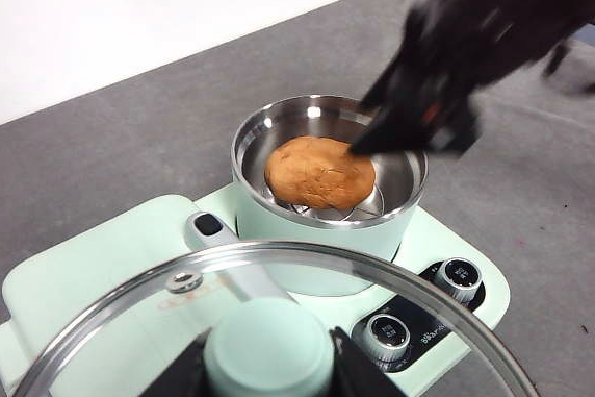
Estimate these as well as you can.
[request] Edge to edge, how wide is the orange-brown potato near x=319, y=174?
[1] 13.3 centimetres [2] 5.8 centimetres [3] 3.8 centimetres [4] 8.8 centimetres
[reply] 4
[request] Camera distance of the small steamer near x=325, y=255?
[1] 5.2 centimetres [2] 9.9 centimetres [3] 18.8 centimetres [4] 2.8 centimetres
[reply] 3
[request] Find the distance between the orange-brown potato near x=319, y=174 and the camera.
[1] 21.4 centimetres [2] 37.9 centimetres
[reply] 2
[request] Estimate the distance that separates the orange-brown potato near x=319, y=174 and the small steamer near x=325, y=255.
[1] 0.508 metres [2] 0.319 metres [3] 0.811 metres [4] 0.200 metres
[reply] 4
